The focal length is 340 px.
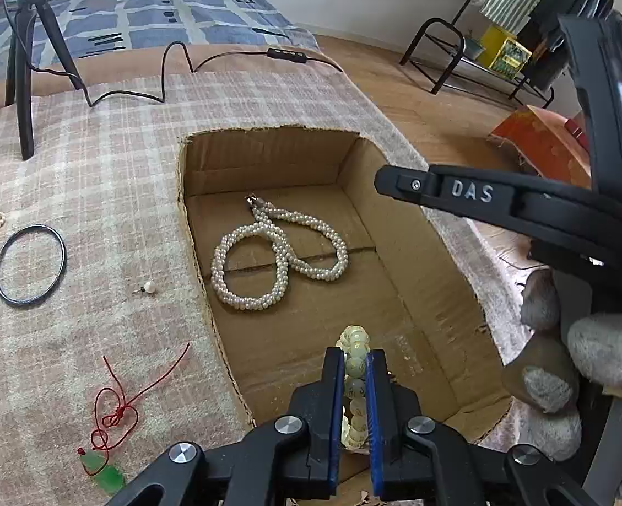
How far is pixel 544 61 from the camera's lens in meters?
1.645

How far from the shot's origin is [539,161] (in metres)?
1.268

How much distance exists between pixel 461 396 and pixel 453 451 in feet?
0.645

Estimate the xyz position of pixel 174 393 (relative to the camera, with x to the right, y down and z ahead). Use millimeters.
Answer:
(-87, 85, 186)

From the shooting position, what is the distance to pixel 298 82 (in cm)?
45.5

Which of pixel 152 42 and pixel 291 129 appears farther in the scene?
pixel 152 42

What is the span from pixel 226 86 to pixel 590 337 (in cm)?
44.7

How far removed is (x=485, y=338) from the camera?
0.212 m

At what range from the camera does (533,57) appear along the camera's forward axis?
5.580 ft

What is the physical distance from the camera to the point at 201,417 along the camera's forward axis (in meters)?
0.183

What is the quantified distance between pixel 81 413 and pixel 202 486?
15.7 centimetres

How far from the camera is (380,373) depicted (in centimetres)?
9.8

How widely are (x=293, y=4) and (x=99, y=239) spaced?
5.604 ft

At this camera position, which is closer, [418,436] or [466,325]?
[418,436]

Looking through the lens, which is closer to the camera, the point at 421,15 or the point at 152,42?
the point at 152,42

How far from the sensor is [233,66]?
436 mm

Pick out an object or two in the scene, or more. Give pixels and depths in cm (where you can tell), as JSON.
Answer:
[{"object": "checked blanket", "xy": [76, 189], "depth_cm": 24.3}, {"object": "open cardboard box", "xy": [197, 233]}, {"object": "pale green bead bracelet", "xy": [355, 352]}, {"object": "looped pearl rope necklace", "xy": [274, 261]}]

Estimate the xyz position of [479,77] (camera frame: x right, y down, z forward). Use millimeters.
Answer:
(1216, -1355, 2084)
